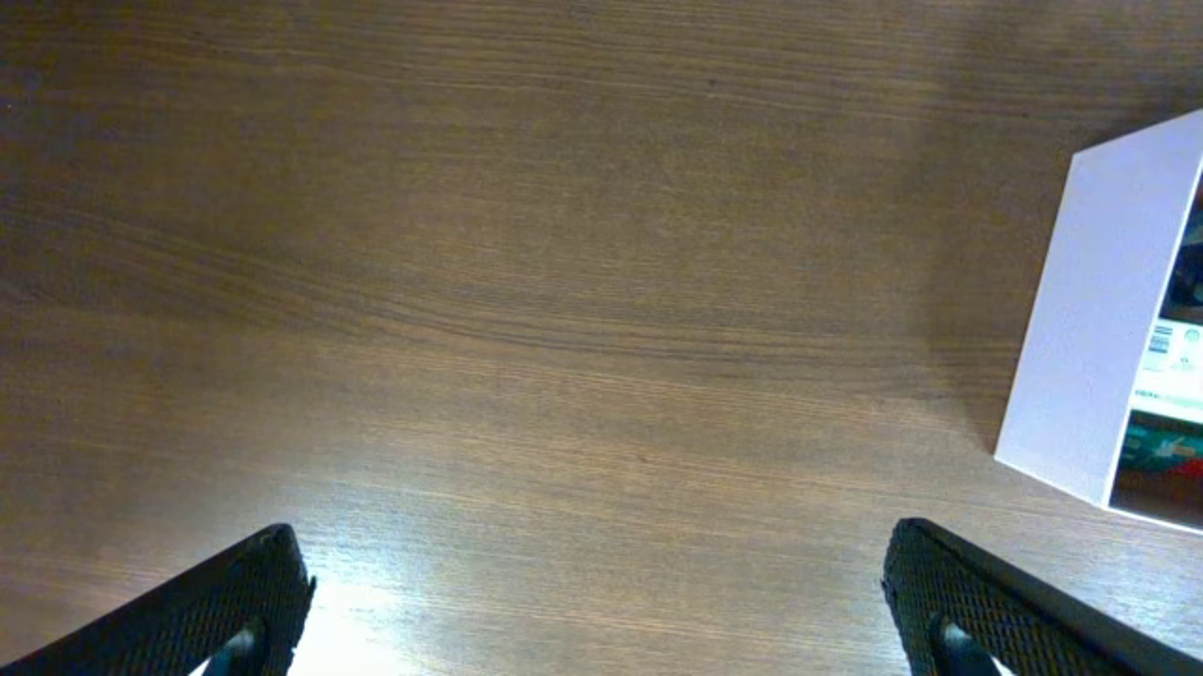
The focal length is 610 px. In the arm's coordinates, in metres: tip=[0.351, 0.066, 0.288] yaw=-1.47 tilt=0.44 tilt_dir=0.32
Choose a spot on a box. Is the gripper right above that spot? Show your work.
Box: at (1100, 432)
Going straight down, the gripper lands at: (649, 379)
Error right in the image ≈ 0.221 m
Error up in the image ≈ -0.013 m
Image right, in the arm's axes = (cos(yaw), sin(yaw)) = (cos(-1.47), sin(-1.47)) = (0.101, -0.995)
Image up, in the arm's axes = (-sin(yaw), cos(yaw)) = (0.995, 0.101)
Move = error right × image right + error up × image up = 0.221 × (0.101, -0.995) + (-0.013) × (0.995, 0.101) = (0.009, -0.221) m
Goal = tip + move = (0.351, 0.066) + (0.009, -0.221) = (0.360, -0.155) m
Distance to move = √(0.009² + (-0.221)²) = 0.221 m
Lined up (within 0.02 m)? 0.221 ≥ 0.02, so no
